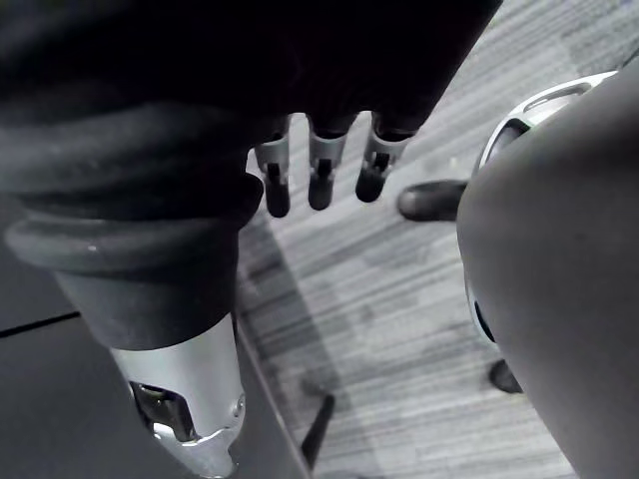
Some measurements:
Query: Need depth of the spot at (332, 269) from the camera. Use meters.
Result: 0.625 meters.
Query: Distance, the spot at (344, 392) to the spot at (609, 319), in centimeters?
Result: 60.2 centimeters.
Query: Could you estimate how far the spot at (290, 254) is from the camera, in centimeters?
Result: 65.4 centimeters.
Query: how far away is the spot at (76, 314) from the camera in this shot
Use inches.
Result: 10.5 inches.
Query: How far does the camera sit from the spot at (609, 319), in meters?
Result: 0.123 meters.
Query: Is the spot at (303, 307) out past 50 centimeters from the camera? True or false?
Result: True.
